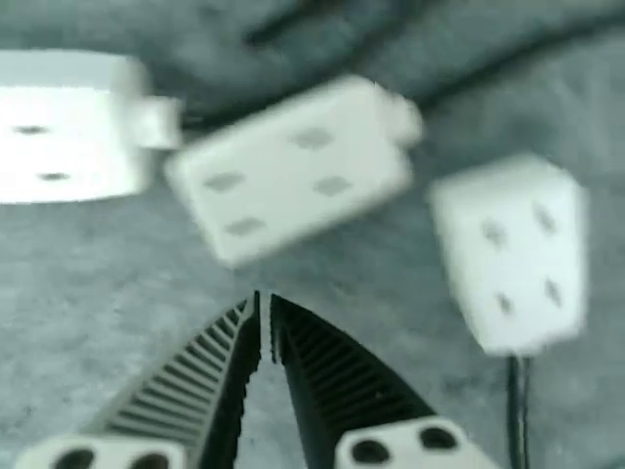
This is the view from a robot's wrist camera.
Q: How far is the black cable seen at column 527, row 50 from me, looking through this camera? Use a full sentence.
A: In camera coordinates, the black cable seen at column 527, row 50 has a depth of 113mm.
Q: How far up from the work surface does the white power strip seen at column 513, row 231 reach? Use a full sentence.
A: The white power strip seen at column 513, row 231 rises 21mm from the work surface.
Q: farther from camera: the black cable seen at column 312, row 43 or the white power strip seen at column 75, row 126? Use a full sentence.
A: Of the black cable seen at column 312, row 43 and the white power strip seen at column 75, row 126, the more distant from the viewpoint is the black cable.
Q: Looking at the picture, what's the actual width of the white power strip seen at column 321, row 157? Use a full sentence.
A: The true width of the white power strip seen at column 321, row 157 is 30mm.
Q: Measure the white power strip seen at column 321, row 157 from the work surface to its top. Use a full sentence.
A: In this pose, the height of the white power strip seen at column 321, row 157 is 24mm.
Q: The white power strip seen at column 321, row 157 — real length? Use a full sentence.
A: End to end, the white power strip seen at column 321, row 157 spans about 60mm.
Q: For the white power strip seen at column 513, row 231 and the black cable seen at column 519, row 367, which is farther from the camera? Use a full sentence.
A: Comparing how far the white power strip seen at column 513, row 231 and the black cable seen at column 519, row 367 are from the camera, the farther is the black cable.
